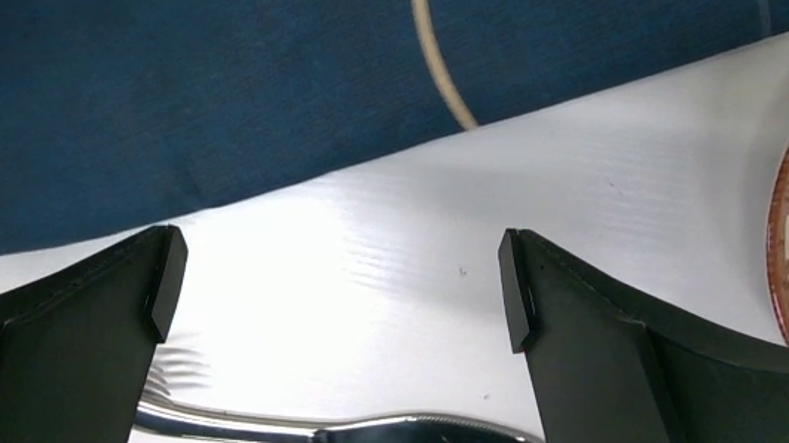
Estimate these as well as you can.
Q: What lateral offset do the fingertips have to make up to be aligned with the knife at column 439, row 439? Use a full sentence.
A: I need to move sideways to line up with the knife at column 439, row 439, and the move is 4.3 centimetres to the right.
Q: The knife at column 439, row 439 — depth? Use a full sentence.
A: Relative to the camera, the knife at column 439, row 439 sits at a depth of 27.8 centimetres.
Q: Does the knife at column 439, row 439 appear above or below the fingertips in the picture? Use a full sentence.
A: The knife at column 439, row 439 appears below the fingertips in the picture.
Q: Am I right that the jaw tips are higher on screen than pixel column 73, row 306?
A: Yes.
